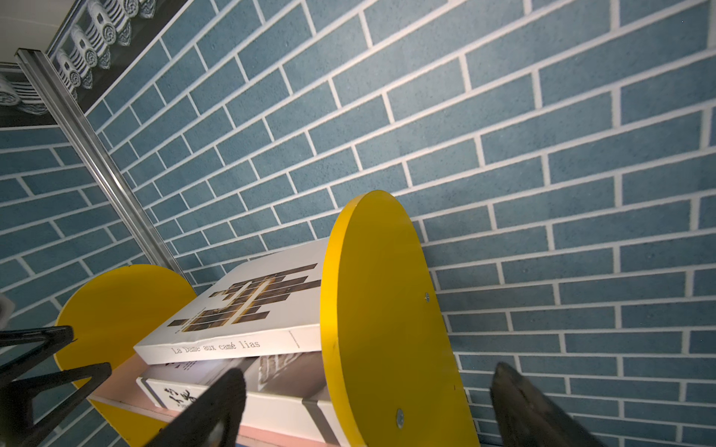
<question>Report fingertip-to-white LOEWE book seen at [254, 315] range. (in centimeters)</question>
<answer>~17.6 cm.</answer>
